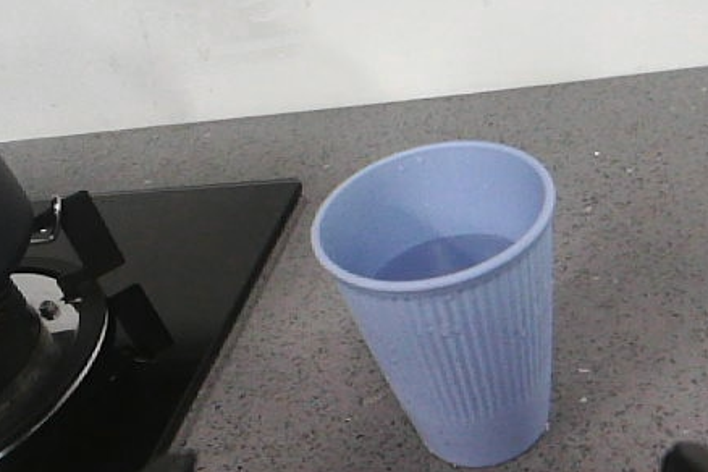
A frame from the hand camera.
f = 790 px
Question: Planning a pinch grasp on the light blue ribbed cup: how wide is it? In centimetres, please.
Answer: 7.1 centimetres

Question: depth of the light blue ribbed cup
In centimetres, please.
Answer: 31.1 centimetres

